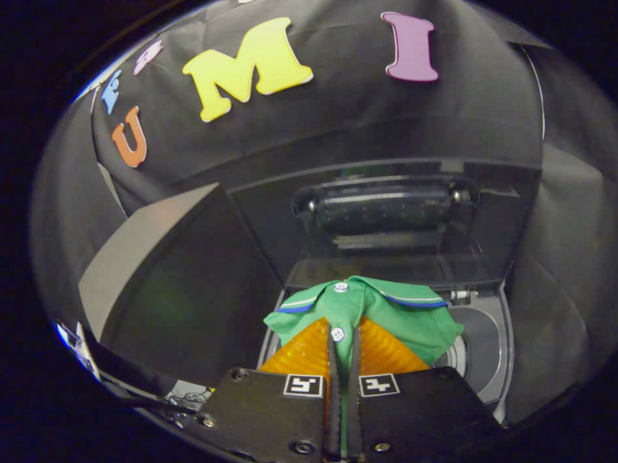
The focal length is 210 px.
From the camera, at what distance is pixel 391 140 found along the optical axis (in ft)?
1.702

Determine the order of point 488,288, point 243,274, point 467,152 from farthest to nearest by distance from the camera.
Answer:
point 467,152 > point 243,274 > point 488,288

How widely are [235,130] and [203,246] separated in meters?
0.464

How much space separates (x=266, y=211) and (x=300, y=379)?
0.780ft

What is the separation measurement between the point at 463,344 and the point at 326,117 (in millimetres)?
658

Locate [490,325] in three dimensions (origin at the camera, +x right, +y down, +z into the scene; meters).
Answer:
(0.245, 0.155, 0.182)

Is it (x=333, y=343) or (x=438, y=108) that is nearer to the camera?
(x=333, y=343)

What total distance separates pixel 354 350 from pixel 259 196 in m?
0.224

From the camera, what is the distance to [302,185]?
229 millimetres

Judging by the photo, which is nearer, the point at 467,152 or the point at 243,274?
the point at 243,274

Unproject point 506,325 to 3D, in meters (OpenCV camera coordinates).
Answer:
(0.258, 0.151, 0.159)

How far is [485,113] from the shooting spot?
324 mm

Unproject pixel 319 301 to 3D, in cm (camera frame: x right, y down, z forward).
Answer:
(0.6, 6.2, 15.5)

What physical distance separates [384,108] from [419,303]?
1.823ft

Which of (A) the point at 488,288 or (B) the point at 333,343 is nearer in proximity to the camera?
(B) the point at 333,343

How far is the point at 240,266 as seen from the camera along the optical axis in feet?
1.155

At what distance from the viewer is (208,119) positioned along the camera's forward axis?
0.512 metres

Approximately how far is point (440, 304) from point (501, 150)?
1.919ft

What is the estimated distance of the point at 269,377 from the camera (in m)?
0.065

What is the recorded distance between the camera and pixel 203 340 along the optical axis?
239mm

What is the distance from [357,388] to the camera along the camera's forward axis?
0.061 metres

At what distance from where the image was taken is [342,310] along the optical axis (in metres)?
0.135

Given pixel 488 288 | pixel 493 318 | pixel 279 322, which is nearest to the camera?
pixel 279 322
